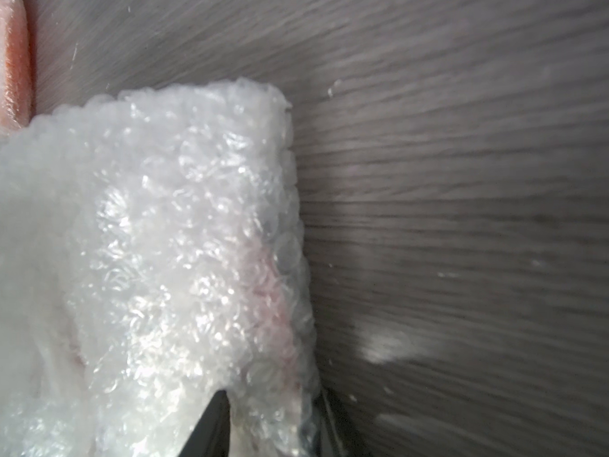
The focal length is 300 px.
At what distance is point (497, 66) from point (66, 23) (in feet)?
0.920

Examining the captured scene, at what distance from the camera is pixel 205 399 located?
89 millimetres

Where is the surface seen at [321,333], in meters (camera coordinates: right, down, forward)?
(0.005, 0.031, 0.095)

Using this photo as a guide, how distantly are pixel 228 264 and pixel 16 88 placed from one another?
30.0cm

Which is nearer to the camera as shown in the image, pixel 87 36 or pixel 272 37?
pixel 272 37

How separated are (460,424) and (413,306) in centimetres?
2.7

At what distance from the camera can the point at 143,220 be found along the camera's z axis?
0.091 m

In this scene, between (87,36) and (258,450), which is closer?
(258,450)

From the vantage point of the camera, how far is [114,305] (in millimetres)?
101

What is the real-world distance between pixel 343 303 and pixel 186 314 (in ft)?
0.158

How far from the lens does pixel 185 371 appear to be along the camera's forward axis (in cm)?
9.1

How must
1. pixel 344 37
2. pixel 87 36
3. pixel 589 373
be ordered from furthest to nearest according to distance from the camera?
1. pixel 87 36
2. pixel 344 37
3. pixel 589 373

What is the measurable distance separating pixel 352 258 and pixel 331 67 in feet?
0.162

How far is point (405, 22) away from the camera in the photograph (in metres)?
0.073

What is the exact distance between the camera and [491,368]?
2.70 inches

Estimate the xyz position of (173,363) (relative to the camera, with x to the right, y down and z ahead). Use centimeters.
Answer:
(-4.2, 4.0, 9.3)

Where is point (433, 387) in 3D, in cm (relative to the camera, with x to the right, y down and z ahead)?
(3.1, 3.6, 7.6)

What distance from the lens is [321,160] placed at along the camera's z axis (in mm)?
87

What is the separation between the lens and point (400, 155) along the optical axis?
0.075 meters

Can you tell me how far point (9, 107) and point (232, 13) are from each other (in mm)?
265

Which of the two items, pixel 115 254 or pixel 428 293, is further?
pixel 115 254

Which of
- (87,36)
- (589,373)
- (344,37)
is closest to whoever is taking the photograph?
(589,373)

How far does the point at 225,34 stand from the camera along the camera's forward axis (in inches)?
4.18
